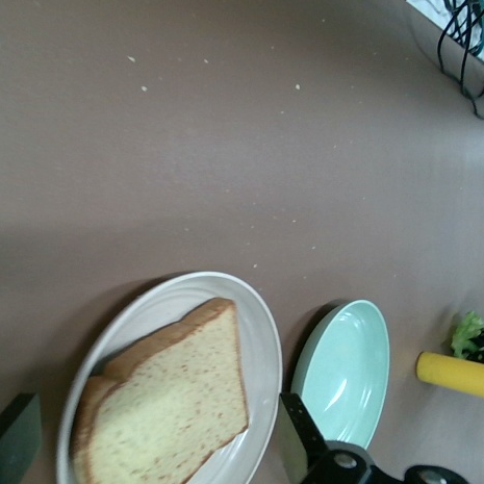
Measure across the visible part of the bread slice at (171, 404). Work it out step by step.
Actual span ~ 14.2 cm
Endpoints: (76, 473), (240, 355)
Apparent span = sqrt((240 - 76)**2 + (473 - 355)**2) = 202 px
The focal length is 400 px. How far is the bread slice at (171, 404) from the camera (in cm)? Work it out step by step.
Depth = focal length * actual span / apparent span = 400 * 14.2 / 202 = 28.1 cm
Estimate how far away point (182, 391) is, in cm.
27.6
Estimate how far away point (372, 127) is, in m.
0.498
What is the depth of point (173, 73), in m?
0.283
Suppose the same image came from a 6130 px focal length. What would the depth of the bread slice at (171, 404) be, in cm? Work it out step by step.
Depth = focal length * actual span / apparent span = 6130 * 14.2 / 202 = 430.9 cm
